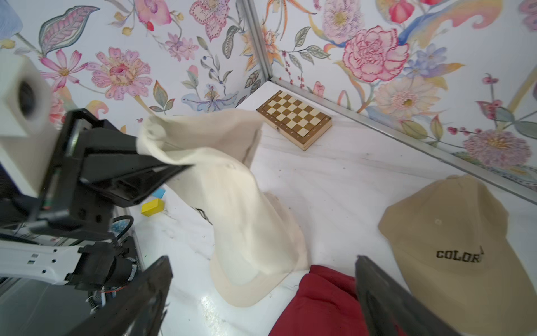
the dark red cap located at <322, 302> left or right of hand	Right.
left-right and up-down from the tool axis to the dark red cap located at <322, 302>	9.0 centimetres right and 22.0 centimetres down.
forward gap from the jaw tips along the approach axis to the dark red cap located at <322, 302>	10.4 centimetres.
